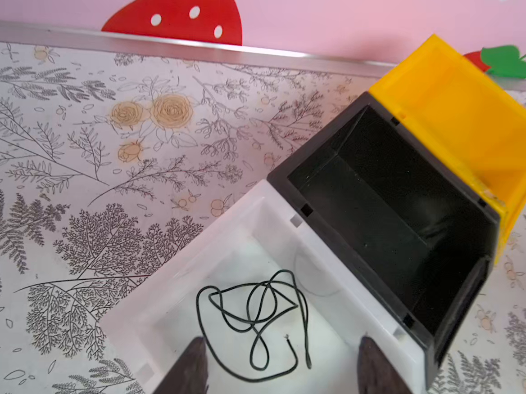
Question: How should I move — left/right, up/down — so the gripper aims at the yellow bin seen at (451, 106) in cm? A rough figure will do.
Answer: 19 cm right / 1 cm up

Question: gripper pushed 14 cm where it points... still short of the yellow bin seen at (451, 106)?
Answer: yes

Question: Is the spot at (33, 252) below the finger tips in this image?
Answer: no

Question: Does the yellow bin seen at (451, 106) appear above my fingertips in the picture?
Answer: yes

